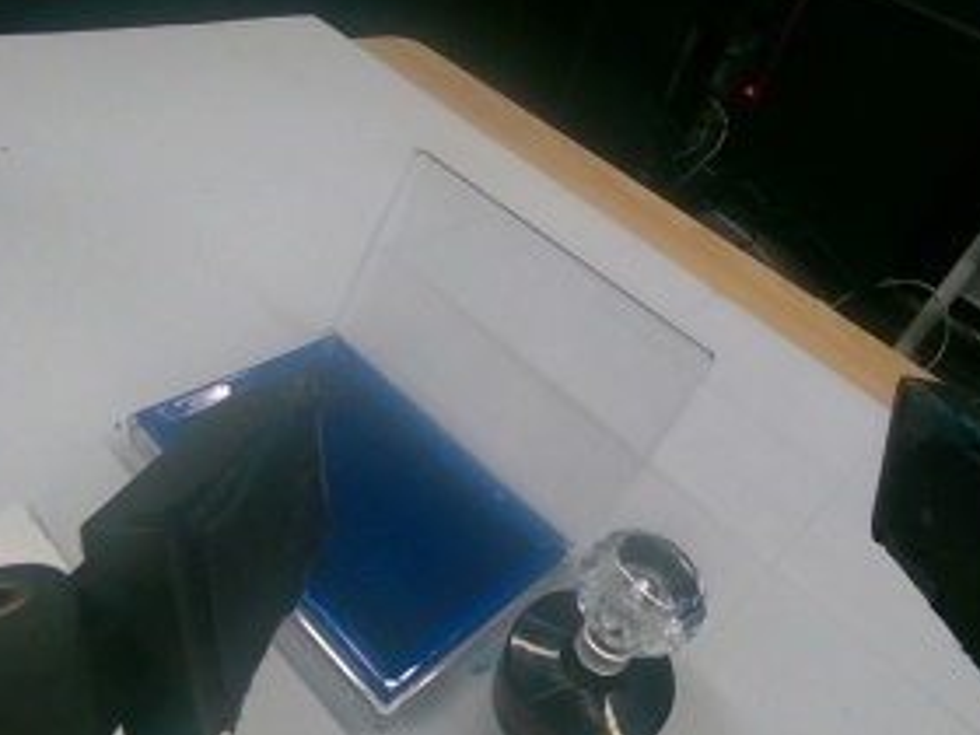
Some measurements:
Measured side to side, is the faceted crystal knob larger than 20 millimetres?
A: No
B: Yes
B: Yes

